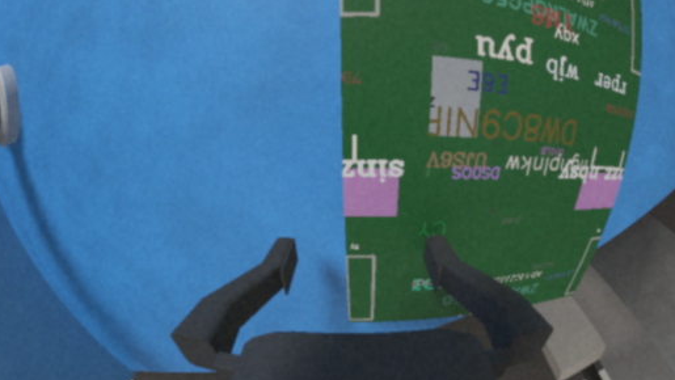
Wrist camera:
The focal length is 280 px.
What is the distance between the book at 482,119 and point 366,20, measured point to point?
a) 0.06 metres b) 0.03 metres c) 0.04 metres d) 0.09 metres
a
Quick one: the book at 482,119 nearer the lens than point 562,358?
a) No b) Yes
b
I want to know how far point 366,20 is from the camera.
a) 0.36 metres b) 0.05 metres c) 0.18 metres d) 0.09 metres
d
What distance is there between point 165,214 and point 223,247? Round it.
0.05 metres
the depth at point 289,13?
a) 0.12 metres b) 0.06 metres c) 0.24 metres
a
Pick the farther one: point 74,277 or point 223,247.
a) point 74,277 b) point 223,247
a
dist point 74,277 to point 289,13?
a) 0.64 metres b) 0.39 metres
b
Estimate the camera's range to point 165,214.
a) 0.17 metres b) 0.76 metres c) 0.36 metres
a
